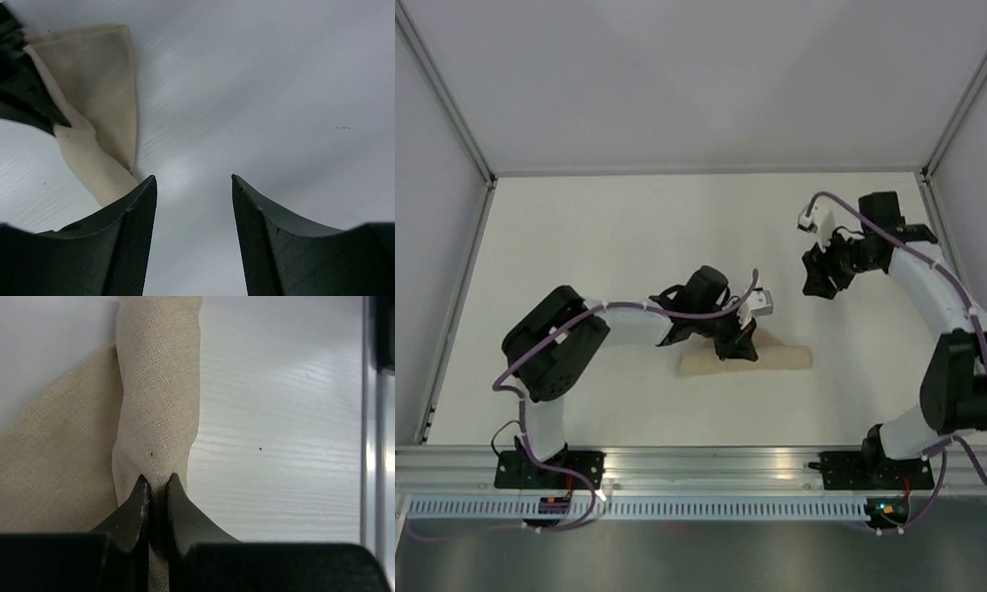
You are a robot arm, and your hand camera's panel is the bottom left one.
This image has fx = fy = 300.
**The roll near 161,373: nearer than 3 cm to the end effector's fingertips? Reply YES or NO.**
NO

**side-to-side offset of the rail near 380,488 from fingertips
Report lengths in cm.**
17.2 cm right

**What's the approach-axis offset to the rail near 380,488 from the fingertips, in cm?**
4.0 cm

